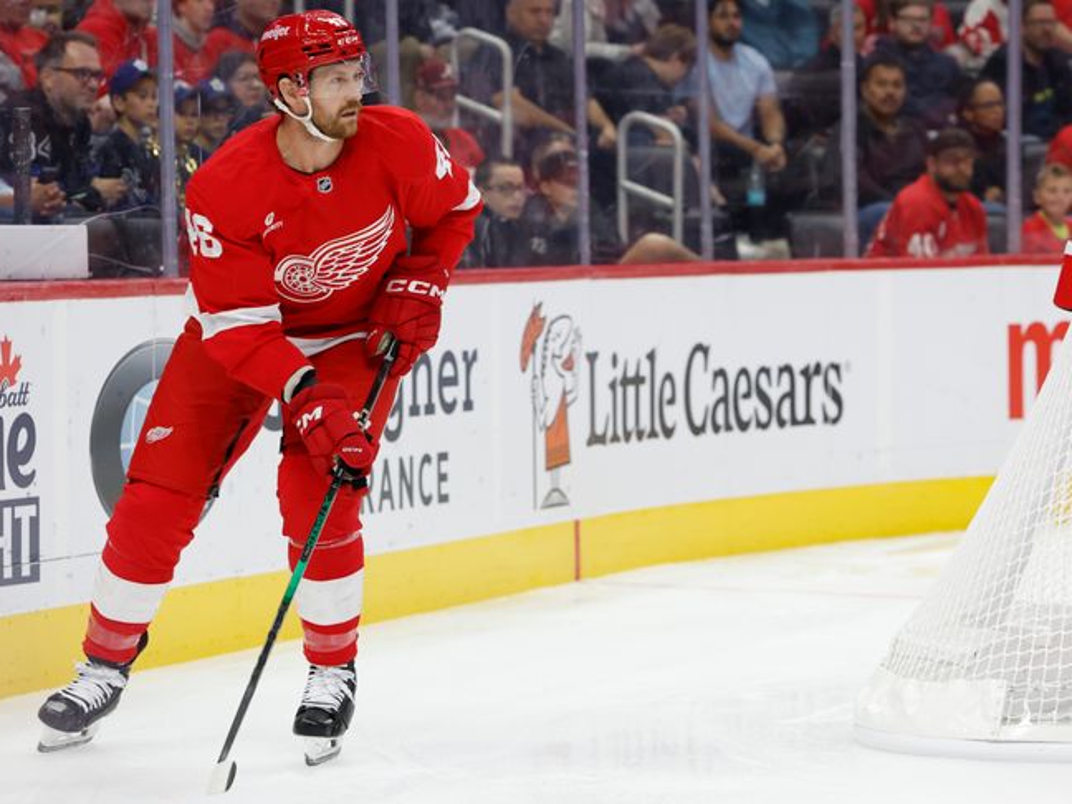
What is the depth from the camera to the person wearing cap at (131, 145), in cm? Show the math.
Edge pixels: (127, 62), (127, 209)
Real size across the view ≈ 34.9 cm
Size in pixels = 209 − 62 = 147 px
Focal length ≈ 4420 px
Distance = focal length × real size ÷ size in pixels = 4420 × 34.9 ÷ 147 = 1049.4 cm
